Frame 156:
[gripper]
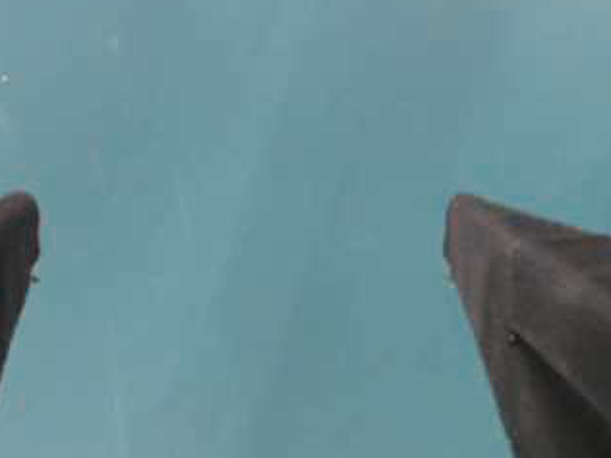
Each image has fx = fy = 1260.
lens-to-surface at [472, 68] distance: 236 mm
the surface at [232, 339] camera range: 227 mm
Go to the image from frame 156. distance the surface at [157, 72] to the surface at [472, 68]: 59 mm
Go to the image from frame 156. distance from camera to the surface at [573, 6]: 240 mm
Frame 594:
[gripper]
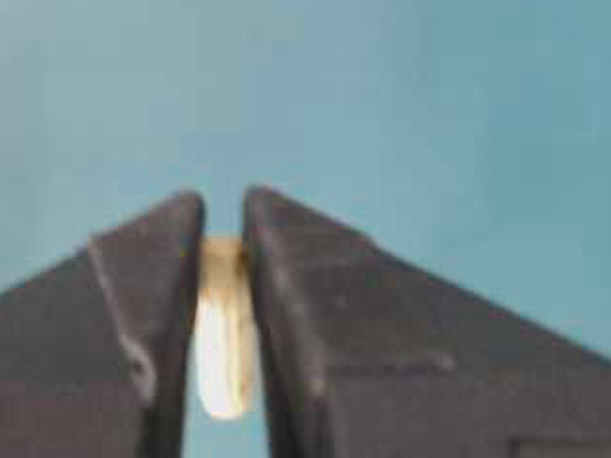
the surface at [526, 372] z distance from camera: 92 mm
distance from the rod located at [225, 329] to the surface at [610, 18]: 151 mm
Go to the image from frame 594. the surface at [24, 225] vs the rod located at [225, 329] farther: the surface at [24, 225]
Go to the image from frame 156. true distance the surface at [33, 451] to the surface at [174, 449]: 25 mm
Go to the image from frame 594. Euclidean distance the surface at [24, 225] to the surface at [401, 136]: 84 mm
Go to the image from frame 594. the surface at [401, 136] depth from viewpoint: 268 mm
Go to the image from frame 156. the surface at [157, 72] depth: 227 mm
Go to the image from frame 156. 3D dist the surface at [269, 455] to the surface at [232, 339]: 22 mm
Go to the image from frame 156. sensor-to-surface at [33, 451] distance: 221 mm
